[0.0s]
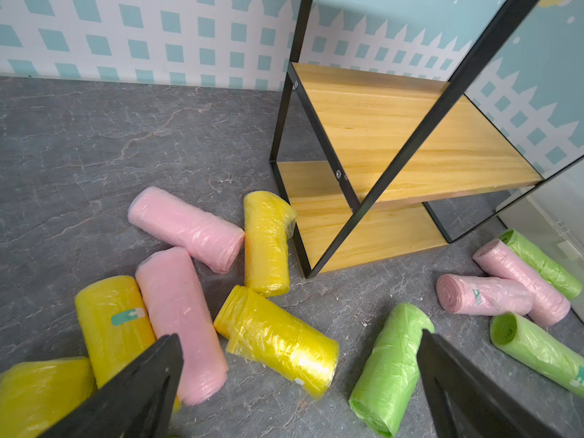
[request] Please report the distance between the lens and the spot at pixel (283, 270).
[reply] about 304 mm
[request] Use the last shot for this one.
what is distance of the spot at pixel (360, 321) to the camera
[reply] about 337 mm
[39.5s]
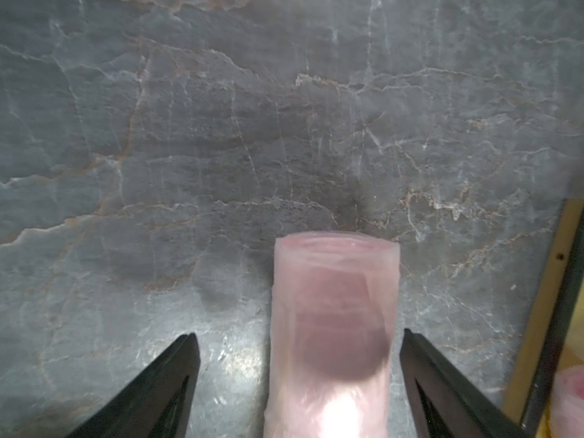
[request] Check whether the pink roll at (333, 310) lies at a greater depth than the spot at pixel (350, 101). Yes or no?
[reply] no
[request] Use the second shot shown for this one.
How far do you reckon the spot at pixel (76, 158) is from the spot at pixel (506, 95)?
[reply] about 220 mm
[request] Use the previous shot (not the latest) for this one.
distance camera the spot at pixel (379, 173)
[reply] about 227 mm
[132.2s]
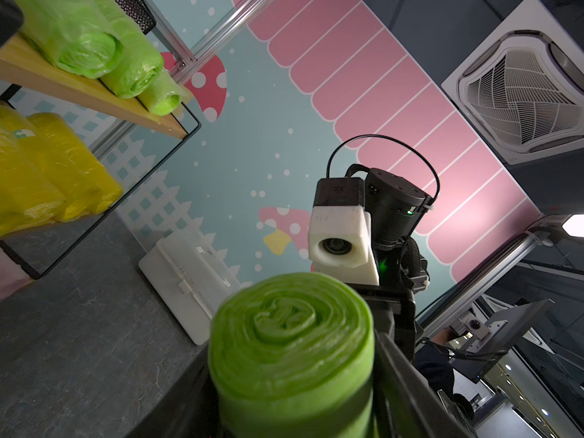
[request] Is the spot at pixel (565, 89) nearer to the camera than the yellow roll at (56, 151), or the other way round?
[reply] the yellow roll at (56, 151)
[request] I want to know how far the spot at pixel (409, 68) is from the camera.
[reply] about 711 mm
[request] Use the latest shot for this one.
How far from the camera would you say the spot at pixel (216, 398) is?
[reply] about 77 mm
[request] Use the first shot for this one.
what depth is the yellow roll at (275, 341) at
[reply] about 256 mm
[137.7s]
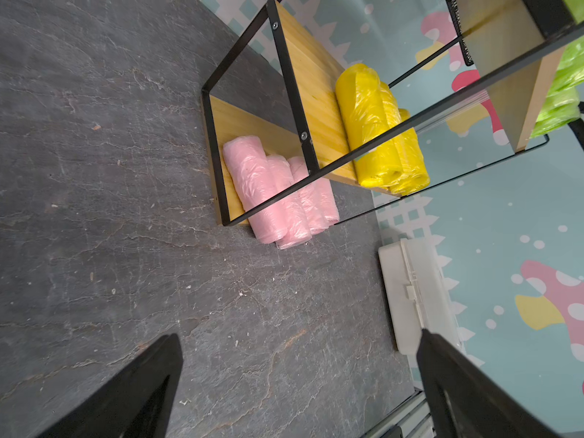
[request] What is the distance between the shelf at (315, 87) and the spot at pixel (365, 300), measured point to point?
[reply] about 455 mm
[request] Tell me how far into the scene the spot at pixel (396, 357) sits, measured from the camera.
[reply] about 594 mm
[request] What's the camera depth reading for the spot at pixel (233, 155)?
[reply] about 340 mm
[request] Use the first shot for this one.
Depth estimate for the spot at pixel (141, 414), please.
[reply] about 87 mm
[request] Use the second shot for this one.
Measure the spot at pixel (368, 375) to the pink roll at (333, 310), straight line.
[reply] about 28 mm
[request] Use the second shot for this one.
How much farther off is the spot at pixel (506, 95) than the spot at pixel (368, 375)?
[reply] about 43 mm
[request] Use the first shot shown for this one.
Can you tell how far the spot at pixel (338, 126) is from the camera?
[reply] about 251 mm
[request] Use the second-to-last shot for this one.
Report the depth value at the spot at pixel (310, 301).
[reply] about 76 mm
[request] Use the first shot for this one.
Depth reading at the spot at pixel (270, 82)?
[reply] about 578 mm
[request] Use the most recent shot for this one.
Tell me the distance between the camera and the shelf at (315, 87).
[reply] about 276 mm
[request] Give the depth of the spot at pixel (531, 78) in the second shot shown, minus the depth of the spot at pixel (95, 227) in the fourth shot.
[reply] -98 mm
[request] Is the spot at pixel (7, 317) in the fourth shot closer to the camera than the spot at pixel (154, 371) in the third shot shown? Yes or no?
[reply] yes
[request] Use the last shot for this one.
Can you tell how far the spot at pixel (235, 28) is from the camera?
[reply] about 512 mm
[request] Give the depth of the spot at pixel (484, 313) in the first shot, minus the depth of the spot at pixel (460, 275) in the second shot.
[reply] 212 mm
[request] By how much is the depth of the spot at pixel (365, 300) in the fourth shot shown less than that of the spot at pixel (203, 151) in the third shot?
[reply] 193 mm
